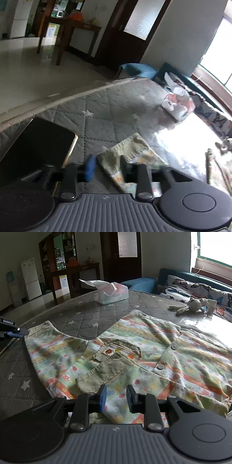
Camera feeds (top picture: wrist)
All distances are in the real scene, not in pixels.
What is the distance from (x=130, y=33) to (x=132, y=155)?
2548 millimetres

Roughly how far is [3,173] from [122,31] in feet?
8.597

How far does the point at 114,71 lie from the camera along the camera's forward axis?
239.6cm

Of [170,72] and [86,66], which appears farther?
[86,66]

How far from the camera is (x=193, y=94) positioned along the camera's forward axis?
4.928 feet

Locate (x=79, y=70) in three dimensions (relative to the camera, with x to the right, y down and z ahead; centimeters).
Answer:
(-58.7, -74.8, 201.6)

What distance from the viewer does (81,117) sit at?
226 millimetres

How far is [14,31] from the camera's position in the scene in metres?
2.271

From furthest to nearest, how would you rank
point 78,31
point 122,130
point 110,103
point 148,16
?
point 78,31, point 148,16, point 110,103, point 122,130

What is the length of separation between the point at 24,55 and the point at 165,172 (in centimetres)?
269.4

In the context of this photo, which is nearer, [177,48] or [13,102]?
[13,102]

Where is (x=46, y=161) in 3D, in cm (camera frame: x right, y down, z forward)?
(-7.9, 5.1, 13.0)

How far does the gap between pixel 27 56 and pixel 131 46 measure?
187.1 cm

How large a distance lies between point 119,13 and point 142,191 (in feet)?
8.643

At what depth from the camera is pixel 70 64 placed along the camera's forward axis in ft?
6.934

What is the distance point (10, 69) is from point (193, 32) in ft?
8.690

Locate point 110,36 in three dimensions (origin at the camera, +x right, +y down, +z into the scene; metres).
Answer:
(-0.079, -1.499, 2.172)

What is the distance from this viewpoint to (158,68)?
72.27 inches

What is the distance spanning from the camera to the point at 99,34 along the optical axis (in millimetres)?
2134

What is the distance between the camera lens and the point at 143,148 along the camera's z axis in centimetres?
21.9

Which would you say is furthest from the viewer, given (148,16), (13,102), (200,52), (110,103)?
(148,16)

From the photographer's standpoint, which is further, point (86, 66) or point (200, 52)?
point (86, 66)

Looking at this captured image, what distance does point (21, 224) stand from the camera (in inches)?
1.14
